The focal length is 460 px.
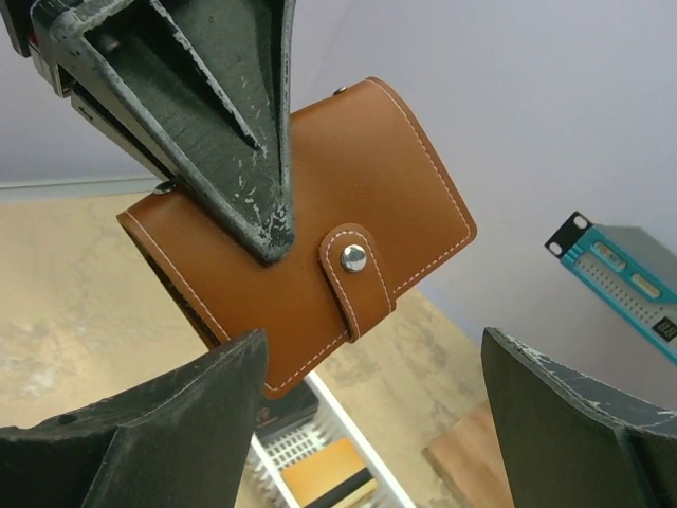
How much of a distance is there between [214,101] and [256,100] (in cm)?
1.4

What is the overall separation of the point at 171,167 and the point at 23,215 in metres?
0.499

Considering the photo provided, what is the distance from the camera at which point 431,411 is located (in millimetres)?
588

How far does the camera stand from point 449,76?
0.709 metres

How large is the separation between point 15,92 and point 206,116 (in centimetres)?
54.8

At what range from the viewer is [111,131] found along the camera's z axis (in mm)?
153

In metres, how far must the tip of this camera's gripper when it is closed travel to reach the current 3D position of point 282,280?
0.036

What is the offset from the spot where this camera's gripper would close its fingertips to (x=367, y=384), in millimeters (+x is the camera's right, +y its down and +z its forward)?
(26, 136, 426)

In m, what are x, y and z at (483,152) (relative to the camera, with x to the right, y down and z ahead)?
(0.225, -0.156, 0.695)

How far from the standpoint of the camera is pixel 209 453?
9.7cm

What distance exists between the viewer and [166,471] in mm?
78

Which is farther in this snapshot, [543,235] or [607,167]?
[543,235]

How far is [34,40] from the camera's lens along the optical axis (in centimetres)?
13.5

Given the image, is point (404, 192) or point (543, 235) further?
point (543, 235)

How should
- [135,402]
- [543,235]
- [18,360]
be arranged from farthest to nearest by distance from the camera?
[543,235]
[18,360]
[135,402]

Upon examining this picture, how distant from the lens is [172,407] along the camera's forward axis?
82 mm

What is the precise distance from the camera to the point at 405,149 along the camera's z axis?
171 mm

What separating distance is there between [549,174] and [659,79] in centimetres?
17.3

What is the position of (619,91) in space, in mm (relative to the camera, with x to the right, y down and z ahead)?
(367, -213, 570)

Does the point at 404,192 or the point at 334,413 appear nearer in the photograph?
the point at 404,192

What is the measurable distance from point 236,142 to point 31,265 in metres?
0.449

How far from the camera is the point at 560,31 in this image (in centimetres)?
60.1

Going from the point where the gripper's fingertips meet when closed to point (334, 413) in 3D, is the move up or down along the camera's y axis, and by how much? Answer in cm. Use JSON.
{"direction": "down", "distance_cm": 13.5}

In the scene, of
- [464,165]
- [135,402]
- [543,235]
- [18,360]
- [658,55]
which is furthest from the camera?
[464,165]

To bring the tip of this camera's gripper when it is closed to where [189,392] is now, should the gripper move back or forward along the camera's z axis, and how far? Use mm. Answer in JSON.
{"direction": "back", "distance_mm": 58}

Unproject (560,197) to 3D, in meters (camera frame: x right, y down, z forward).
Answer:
(0.320, -0.082, 0.637)
